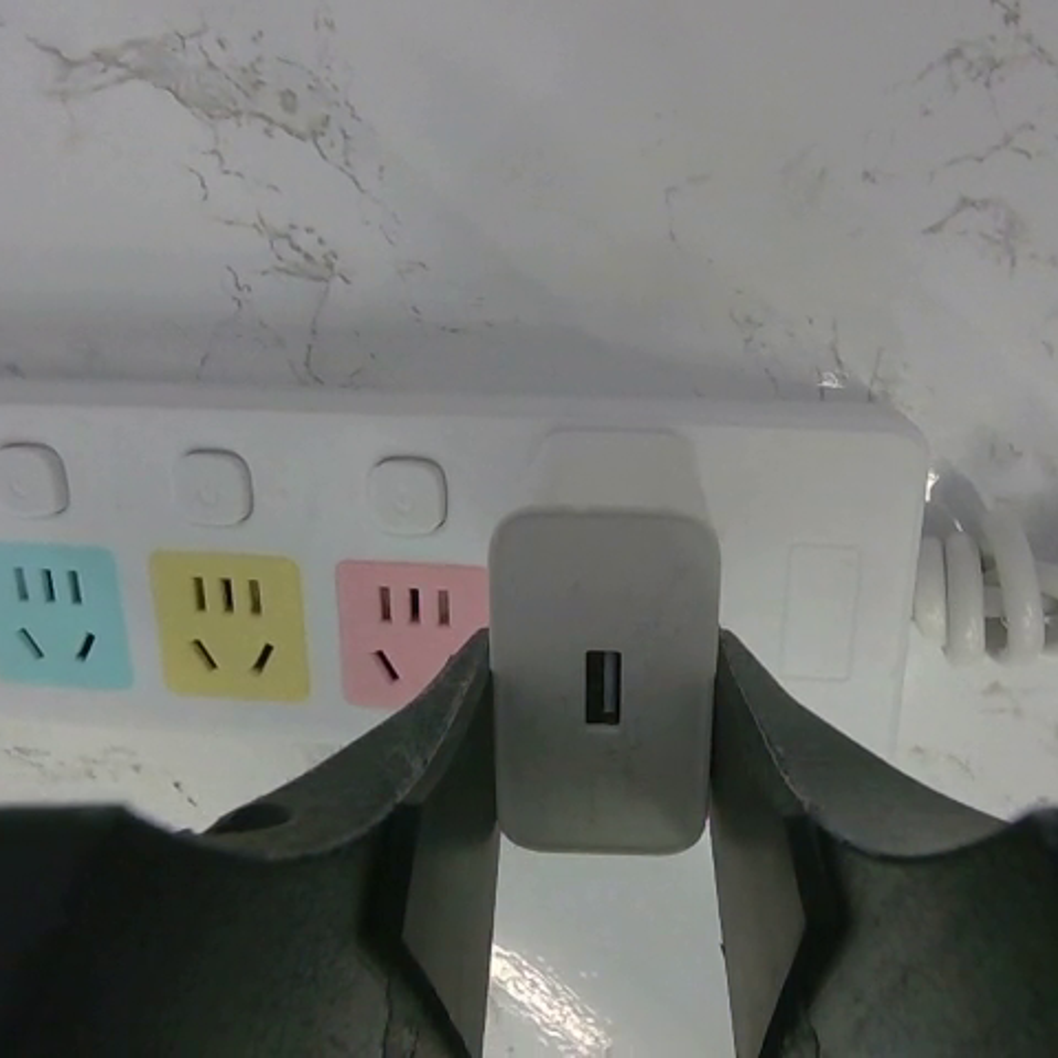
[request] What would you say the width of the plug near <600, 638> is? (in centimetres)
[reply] 3.3cm
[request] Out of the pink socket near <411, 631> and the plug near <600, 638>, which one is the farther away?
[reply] the pink socket
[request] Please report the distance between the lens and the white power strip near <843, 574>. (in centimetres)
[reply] 18.2cm
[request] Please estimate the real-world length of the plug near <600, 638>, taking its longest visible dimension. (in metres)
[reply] 0.070m
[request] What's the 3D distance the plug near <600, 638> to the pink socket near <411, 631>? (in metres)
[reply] 0.076m
